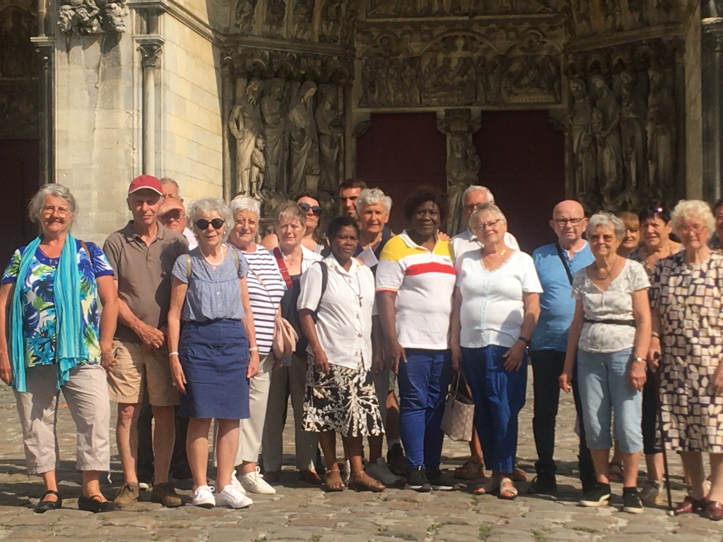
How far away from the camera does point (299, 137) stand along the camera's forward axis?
49.4ft

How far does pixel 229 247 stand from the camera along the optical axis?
6.35 metres

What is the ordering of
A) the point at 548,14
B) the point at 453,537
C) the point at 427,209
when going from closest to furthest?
the point at 453,537 < the point at 427,209 < the point at 548,14

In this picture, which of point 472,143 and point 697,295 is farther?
point 472,143

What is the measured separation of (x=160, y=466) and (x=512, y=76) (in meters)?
10.8

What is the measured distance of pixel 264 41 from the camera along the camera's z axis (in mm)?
14609

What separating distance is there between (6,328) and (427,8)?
10.8m

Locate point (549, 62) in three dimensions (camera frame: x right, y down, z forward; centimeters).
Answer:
(240, -266, 1586)

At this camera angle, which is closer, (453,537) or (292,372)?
(453,537)

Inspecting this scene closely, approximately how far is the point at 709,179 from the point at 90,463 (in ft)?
25.4

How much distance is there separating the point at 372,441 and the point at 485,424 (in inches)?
28.6

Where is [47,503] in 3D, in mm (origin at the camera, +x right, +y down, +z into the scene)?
(-1519, 1128, 6026)

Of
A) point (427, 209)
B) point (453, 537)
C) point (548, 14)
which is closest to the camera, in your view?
point (453, 537)

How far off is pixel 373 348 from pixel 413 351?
1.26 feet

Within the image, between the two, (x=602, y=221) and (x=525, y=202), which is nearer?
(x=602, y=221)

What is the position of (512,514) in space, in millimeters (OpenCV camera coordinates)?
(715, 1157, 5918)

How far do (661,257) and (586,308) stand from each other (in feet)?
2.74

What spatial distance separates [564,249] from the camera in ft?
22.5

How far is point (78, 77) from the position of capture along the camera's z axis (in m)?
12.7

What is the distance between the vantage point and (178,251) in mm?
6492

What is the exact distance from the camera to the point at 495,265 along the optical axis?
21.5 ft

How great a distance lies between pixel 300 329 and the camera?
22.6ft

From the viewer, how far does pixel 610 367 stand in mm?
6150
